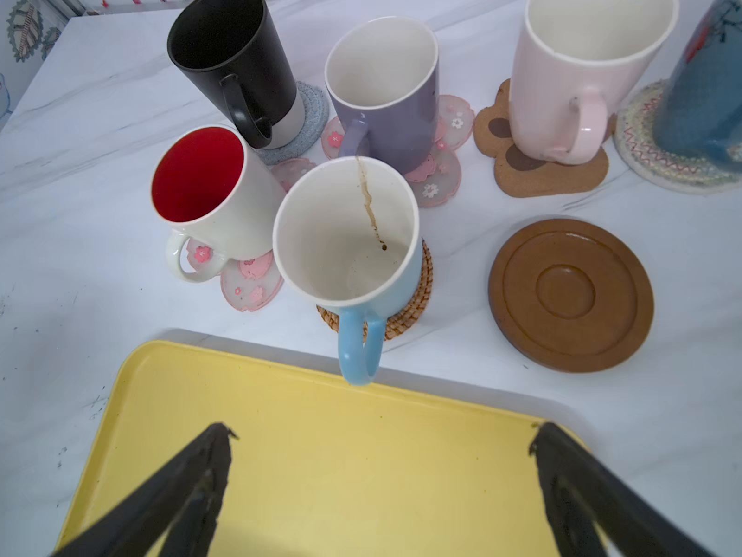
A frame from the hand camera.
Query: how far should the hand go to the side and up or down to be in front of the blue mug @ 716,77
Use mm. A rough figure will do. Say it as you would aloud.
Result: Two hundred six millimetres right, then ninety-six millimetres up.
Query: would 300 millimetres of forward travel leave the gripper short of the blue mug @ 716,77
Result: No.
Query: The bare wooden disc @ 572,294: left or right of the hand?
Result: Right.
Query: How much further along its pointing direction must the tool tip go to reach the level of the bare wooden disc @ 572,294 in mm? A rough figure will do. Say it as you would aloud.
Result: One hundred thirty-six millimetres.
